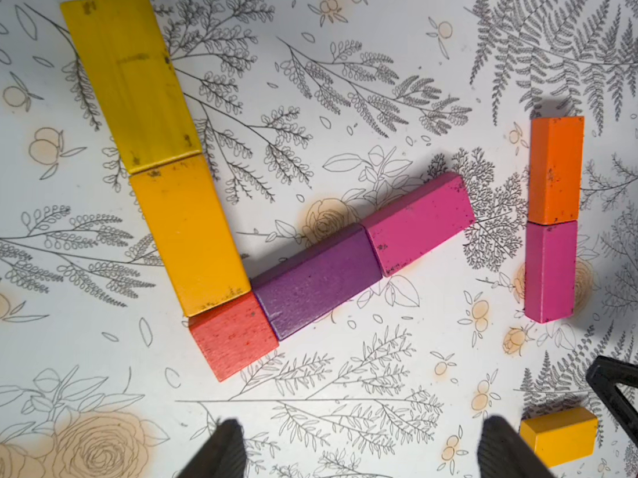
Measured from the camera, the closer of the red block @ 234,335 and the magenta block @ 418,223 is the red block.
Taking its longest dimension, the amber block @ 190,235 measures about 6.0 cm.
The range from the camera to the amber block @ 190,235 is 16.3 cm.
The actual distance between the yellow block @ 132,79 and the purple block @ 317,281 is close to 11.0 cm.
